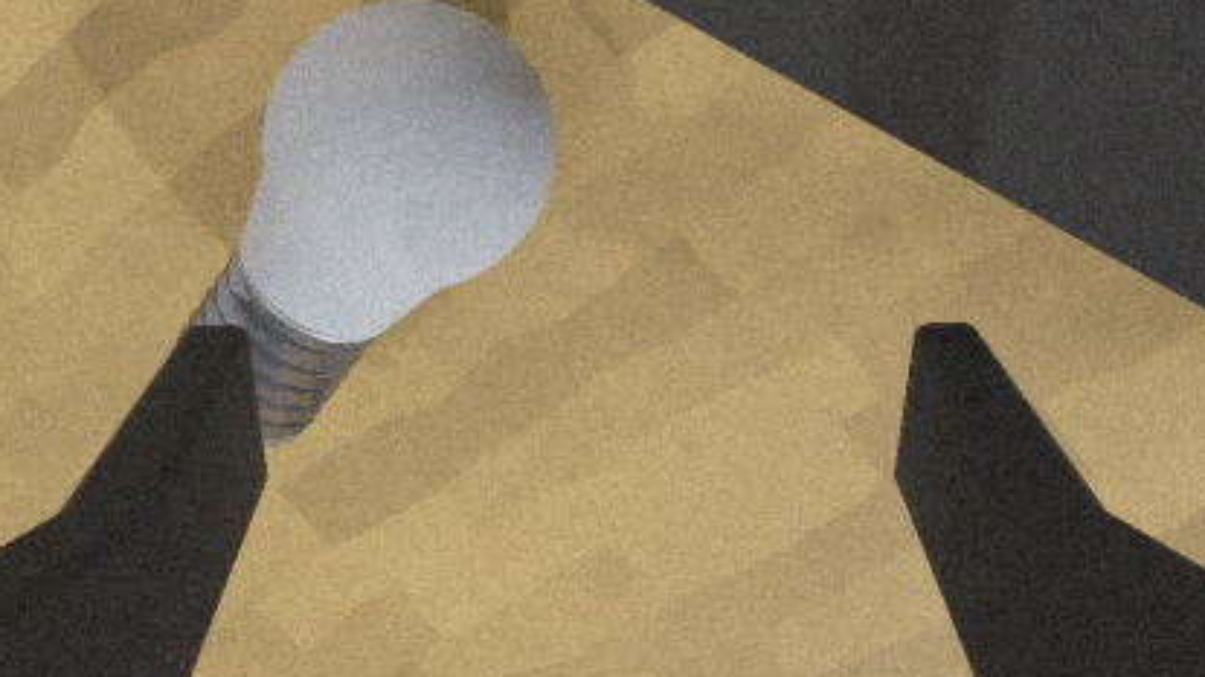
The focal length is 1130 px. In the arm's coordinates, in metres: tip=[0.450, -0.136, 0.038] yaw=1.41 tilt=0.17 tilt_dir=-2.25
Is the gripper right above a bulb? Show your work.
Bulb: pixel (378, 193)
Where the gripper would land: (640, 190)
Offset right in the image ≈ -0.030 m
Offset up in the image ≈ 0.013 m
Image right, in the arm's axes = (cos(yaw), sin(yaw)) = (cos(1.41), sin(1.41)) = (0.160, 0.987)
Image up, in the arm's axes = (-sin(yaw), cos(yaw)) = (-0.987, 0.160)
Move = offset right · image right + offset up · image up = -0.030 · (0.160, 0.987) + 0.013 · (-0.987, 0.160) = (-0.018, -0.028) m
Goal = tip + move = (0.450, -0.136) + (-0.018, -0.028) = (0.432, -0.164) m
Length of the move = √((-0.018)² + (-0.028)²) = 0.033 m
Lined up (within 0.02 m)? 0.033 ≥ 0.02, so no
